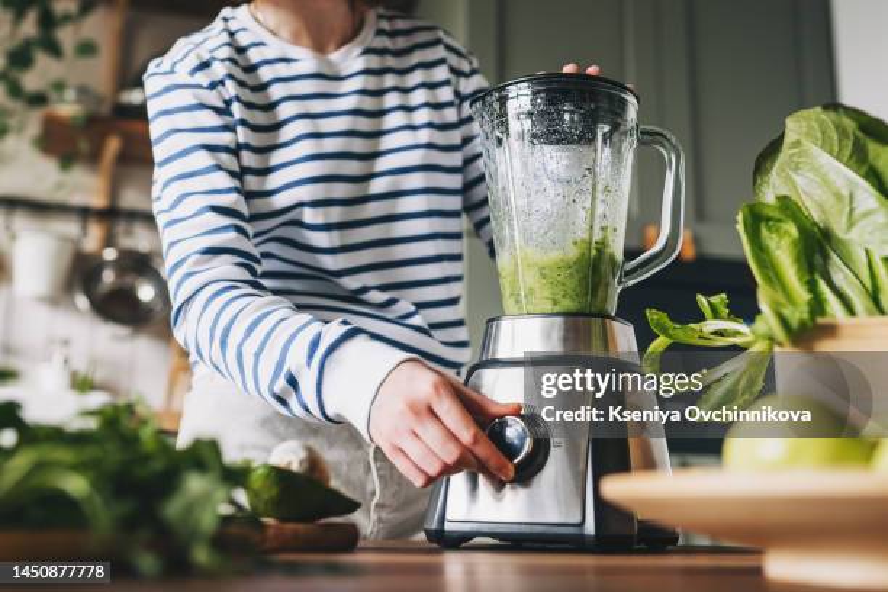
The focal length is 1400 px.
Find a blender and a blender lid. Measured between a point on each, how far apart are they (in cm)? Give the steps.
Blender: pixel (559, 305), depth ≈ 112.5 cm
Blender lid: pixel (562, 79), depth ≈ 113.7 cm
Offset in the image plane ≈ 18.4 cm
Depth offset = 113.7 - 112.5 = 1.2 cm
Straight-line distance = sqrt(offset in the image plane^2 + depth offset^2) = sqrt(18.4^2 + 1.2^2) = 18.4 cm
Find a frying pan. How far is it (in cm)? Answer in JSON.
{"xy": [122, 286], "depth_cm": 270.7}
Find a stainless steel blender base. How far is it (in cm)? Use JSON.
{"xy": [566, 454], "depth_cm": 103.6}
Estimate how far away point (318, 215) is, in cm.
138.2
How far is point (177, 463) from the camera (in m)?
0.807
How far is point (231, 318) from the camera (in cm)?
116.3
